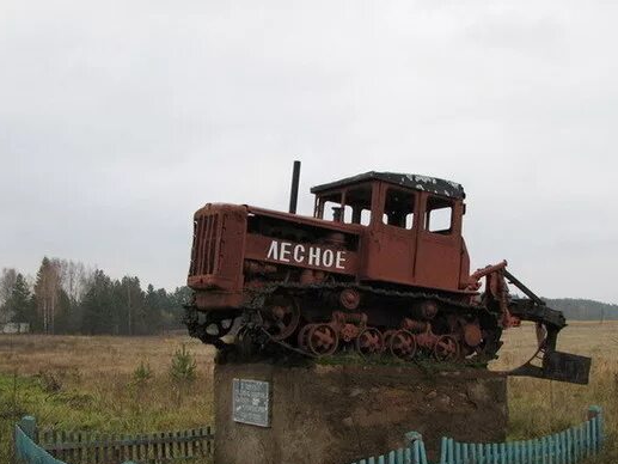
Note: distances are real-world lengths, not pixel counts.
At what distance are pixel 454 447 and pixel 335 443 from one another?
155 centimetres

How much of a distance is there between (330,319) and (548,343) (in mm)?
4533

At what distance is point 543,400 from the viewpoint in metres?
15.6

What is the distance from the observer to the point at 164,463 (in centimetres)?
1153

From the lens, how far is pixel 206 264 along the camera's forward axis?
30.8 feet

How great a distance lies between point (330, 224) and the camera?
32.7 feet

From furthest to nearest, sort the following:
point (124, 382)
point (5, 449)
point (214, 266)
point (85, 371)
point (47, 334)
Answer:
point (47, 334), point (85, 371), point (124, 382), point (5, 449), point (214, 266)

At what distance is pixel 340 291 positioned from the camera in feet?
32.0

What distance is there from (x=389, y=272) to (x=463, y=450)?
8.90ft

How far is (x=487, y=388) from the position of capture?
1081 cm

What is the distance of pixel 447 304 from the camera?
10909mm

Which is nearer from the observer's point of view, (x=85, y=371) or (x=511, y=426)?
(x=511, y=426)

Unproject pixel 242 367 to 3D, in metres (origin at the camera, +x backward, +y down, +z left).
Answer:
(-10.50, 2.00, 0.98)

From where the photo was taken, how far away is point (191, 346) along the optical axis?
199 feet

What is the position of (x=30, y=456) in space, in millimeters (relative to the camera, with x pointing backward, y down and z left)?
(-10037, 3111, 3853)

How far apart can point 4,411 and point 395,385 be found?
8250 millimetres

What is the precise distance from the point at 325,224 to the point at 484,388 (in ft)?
11.9

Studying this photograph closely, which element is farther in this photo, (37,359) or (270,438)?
(37,359)

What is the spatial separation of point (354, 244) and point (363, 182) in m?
0.97

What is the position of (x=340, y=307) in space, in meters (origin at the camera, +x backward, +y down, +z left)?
(-9.91, 1.06, -0.44)

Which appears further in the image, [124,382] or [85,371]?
[85,371]

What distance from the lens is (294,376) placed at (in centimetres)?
940

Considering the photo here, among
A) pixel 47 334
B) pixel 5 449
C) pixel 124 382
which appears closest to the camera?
pixel 5 449
